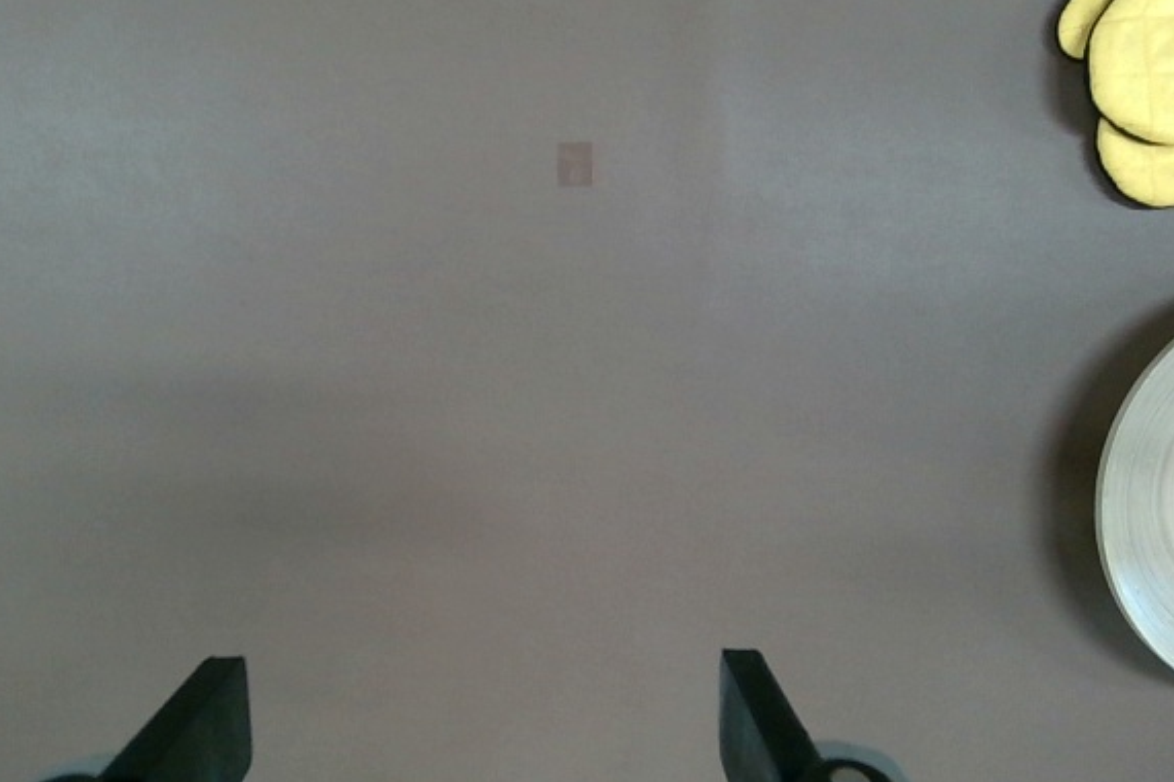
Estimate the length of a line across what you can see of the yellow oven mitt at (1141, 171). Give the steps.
Physical size: about 3.4 cm
Edge pixels: (1134, 198), (1149, 145)
Size in the image = sqrt((1149 - 1134)^2 + (198 - 145)^2) = 55 px
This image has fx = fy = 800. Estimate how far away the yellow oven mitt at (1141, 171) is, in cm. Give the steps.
Distance = focal length * physical size / size in the image = 800 * 3.4 / 55 = 49.5 cm
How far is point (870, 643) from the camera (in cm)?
57.8
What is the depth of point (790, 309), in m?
0.549
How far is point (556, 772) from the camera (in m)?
0.595
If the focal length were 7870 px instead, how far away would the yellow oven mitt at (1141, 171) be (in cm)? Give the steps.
Distance = focal length * physical size / size in the image = 7870 * 3.4 / 55 = 486.5 cm
